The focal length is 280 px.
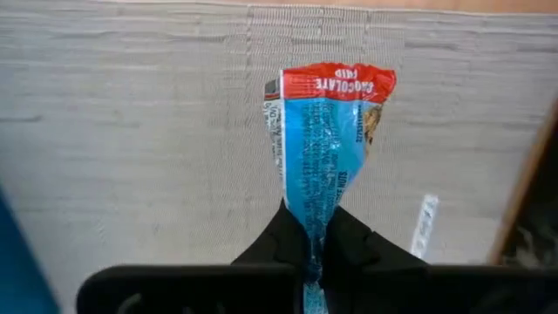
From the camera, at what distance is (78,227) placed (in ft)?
0.565

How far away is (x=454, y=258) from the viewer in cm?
19.0

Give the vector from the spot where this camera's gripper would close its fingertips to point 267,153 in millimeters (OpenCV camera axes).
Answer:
(-18, -21, 45)

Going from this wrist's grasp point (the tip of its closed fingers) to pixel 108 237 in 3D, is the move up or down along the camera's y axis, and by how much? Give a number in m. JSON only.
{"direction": "down", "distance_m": 0.031}

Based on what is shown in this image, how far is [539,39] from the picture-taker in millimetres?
132

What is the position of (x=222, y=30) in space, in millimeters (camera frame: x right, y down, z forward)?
(-26, -58, 128)

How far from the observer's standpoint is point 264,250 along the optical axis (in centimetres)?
6.3

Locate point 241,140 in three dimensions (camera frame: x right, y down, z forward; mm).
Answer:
(-20, -9, 151)

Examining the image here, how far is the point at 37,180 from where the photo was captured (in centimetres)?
15.8

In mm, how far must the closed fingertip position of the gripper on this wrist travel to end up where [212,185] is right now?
72

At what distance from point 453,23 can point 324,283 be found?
0.128 m

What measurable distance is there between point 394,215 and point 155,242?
151mm

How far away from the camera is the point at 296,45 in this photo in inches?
5.17

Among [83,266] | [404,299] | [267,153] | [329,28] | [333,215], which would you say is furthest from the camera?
[83,266]

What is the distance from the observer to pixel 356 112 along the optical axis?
2.94 inches

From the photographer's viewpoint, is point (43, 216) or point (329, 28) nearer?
point (329, 28)

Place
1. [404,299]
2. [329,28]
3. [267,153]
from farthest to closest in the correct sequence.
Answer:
[267,153]
[329,28]
[404,299]

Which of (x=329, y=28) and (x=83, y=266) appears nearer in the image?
(x=329, y=28)

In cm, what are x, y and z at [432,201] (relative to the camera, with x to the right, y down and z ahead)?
(9.2, 2.6, 17.0)

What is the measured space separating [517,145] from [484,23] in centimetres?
7.1

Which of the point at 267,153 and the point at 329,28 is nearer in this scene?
the point at 329,28

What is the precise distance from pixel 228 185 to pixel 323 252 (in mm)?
91

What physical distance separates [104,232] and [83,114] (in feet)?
0.249

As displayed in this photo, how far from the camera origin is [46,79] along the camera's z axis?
135mm

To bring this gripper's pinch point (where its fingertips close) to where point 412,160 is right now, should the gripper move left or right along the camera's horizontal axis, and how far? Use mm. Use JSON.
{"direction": "right", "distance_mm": 64}

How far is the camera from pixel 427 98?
143mm

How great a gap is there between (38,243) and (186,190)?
10.6cm
